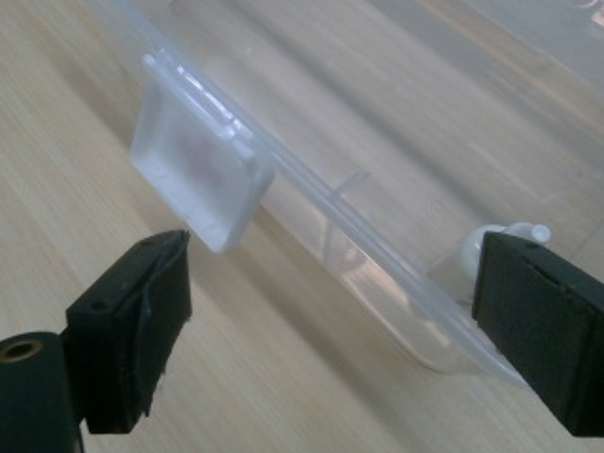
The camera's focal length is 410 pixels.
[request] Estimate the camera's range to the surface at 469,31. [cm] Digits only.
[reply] 27.6
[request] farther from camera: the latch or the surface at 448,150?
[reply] surface at 448,150
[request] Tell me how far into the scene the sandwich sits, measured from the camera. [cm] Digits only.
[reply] Sandwich not found
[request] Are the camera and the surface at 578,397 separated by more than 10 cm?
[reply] No
